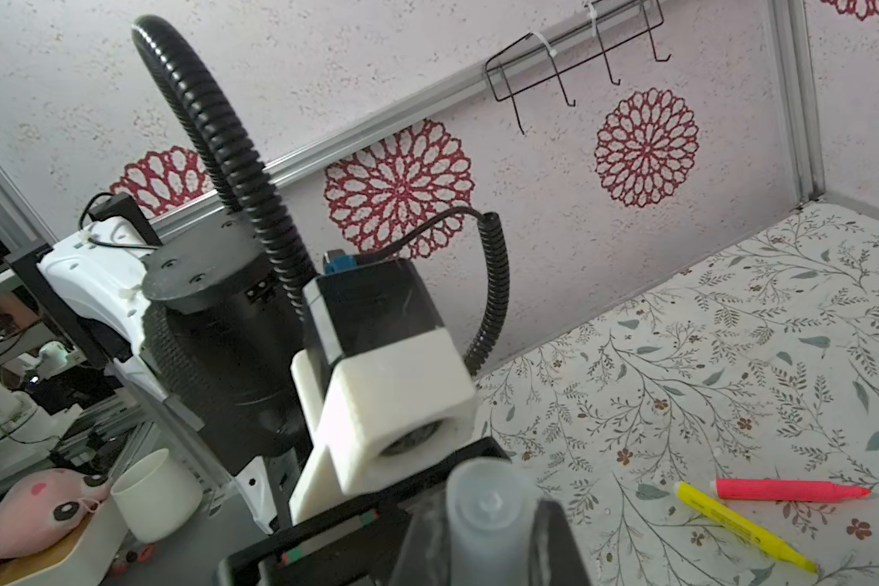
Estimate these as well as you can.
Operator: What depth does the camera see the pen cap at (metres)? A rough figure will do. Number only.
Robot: 0.08
